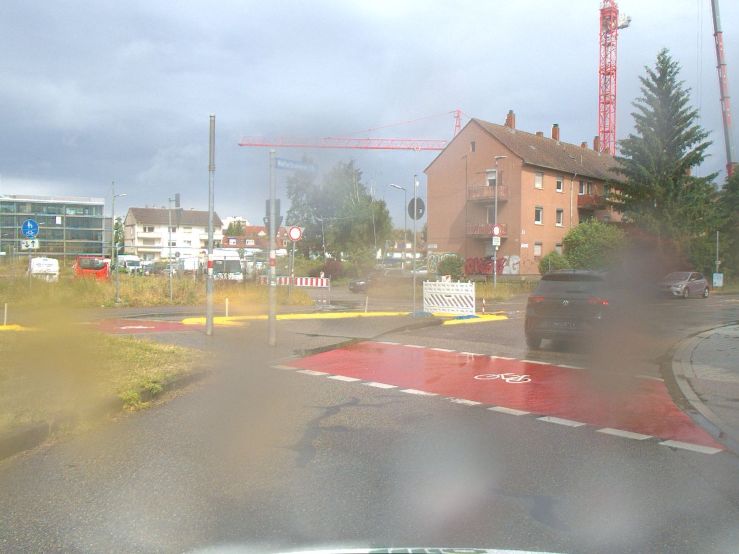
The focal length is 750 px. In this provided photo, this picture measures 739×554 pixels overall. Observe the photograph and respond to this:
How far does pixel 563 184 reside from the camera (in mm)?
62898

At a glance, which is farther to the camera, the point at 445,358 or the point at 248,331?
the point at 248,331

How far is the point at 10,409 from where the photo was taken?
6833 millimetres

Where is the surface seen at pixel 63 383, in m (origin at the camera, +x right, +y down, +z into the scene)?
(-3.41, 1.13, 8.40)

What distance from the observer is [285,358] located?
12.3 metres

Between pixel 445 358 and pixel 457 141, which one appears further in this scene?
pixel 457 141

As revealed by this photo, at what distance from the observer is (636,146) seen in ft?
195

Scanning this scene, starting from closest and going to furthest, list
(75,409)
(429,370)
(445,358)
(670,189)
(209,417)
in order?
(75,409) < (209,417) < (429,370) < (445,358) < (670,189)

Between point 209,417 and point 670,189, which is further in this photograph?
point 670,189

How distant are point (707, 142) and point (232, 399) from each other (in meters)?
58.9

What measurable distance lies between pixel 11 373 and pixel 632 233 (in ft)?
195

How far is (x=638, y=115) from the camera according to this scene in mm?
61433

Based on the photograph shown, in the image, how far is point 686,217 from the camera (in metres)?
58.8

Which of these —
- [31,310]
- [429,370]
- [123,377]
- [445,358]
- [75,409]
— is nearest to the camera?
[75,409]

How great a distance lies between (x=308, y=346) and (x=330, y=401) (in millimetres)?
5961

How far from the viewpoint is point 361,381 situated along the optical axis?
9.96m

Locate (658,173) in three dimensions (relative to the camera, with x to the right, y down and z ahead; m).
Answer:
(23.71, -8.08, 60.48)

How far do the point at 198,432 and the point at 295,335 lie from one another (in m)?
9.62

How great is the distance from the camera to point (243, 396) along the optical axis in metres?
8.76

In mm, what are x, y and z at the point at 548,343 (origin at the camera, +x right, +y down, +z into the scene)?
(3386, 1205, 14016)

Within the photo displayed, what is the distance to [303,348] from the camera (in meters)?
14.2

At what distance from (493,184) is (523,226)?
6.38 meters

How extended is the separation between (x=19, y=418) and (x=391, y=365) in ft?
20.7
